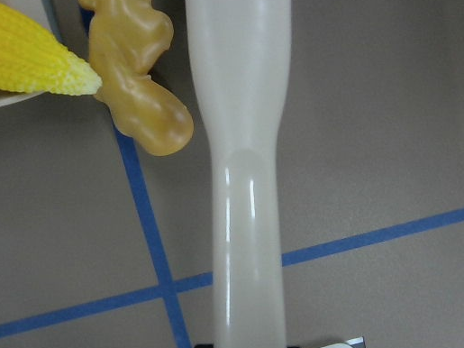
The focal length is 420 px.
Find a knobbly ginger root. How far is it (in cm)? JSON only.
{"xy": [131, 32], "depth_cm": 22.3}
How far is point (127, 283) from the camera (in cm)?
28.8
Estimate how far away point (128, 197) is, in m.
0.27
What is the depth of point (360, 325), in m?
0.31
